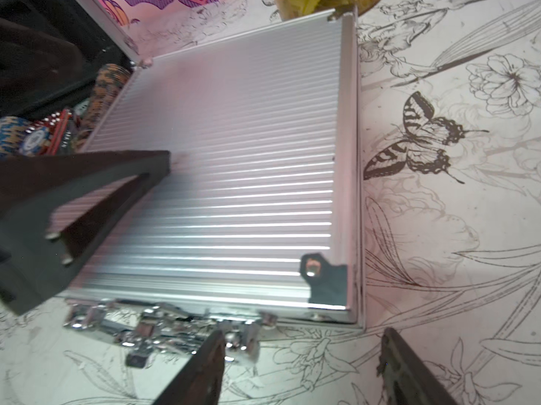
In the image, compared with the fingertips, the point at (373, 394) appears lower.
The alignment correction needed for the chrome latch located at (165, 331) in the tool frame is 6.8 centimeters to the left and 2.1 centimeters down.
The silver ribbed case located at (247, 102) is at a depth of 16.5 centimeters.
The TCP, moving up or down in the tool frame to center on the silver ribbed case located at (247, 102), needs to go 6.9 centimeters up.
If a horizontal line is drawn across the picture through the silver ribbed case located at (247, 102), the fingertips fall below it.
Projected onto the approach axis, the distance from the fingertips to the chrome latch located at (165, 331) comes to 2.0 centimeters.
